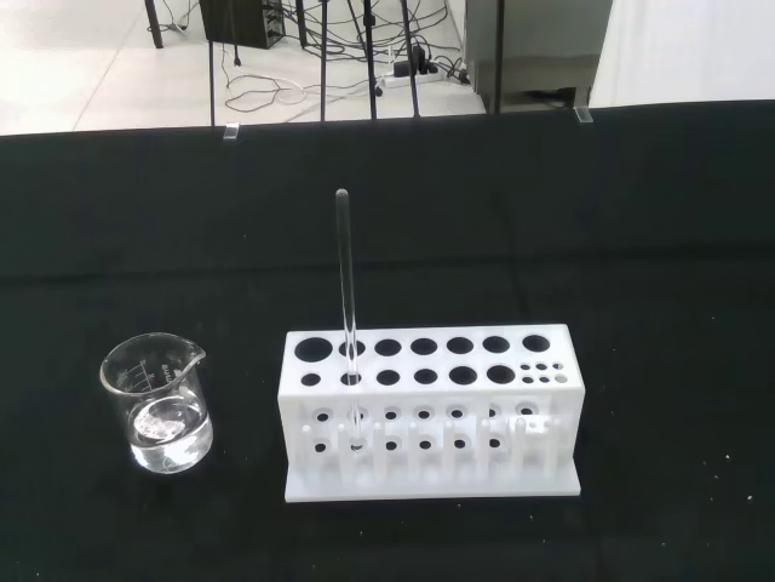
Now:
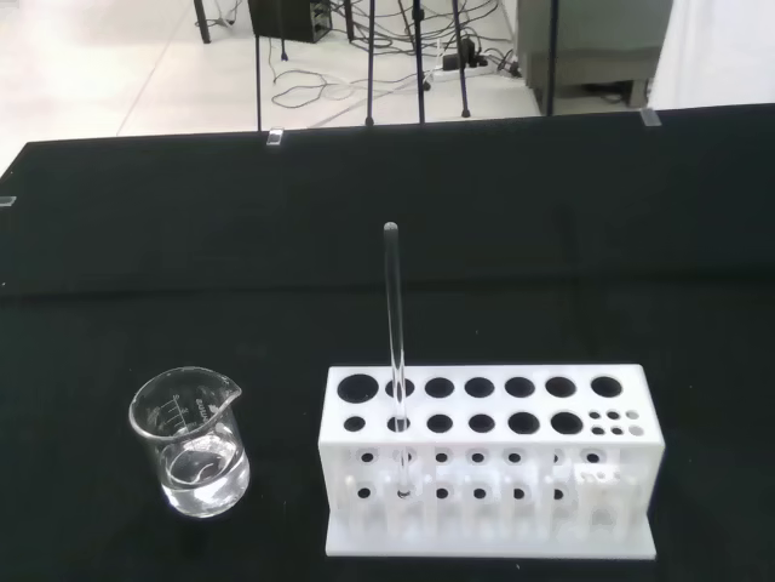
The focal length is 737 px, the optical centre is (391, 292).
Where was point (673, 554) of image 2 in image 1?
[595, 491]
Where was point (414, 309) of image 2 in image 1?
[366, 287]
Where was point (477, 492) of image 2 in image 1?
[423, 444]
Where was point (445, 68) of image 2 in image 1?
[396, 74]
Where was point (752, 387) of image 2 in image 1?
[668, 349]
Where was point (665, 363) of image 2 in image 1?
[591, 332]
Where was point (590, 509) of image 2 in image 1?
[522, 452]
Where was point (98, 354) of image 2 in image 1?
[64, 332]
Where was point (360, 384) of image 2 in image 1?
[316, 347]
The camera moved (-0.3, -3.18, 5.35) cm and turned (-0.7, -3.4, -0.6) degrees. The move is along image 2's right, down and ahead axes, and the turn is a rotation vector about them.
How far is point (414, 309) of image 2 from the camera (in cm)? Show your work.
In image 1: (366, 287)
Lens distortion: small
Without the rotation = (366, 287) rotated by (0.7, 3.4, 0.6) degrees = (410, 278)
Shift in y = 278 - 309 = -31 px
Pixels from centre = 278 - 292 = -14 px
Depth = (focal length · move down - pixels from centre · move ahead) / shift = (737 · (-3.18) - (-14) · 5.35) / (-31) = (-2343.66 - (-74.9)) / (-31) = -2268.76 / (-31) = 73.2 cm
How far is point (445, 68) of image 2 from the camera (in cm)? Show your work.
In image 1: (396, 74)
Lens distortion: small
Without the rotation = (396, 74) rotated by (0.7, 3.4, 0.6) degrees = (442, 64)
Shift in y = 64 - 68 = -4 px, too small to triangulate
Estimated depth ≈ 276.1 cm
